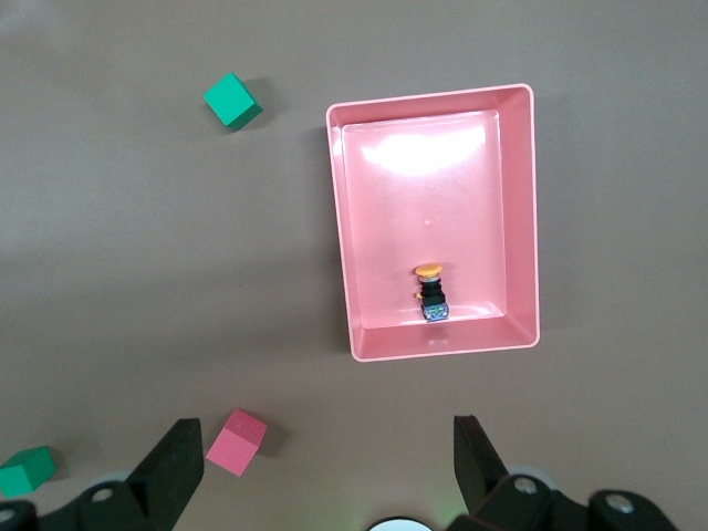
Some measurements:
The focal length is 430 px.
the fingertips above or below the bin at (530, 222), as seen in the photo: below
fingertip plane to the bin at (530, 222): 37 centimeters
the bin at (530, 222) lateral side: right
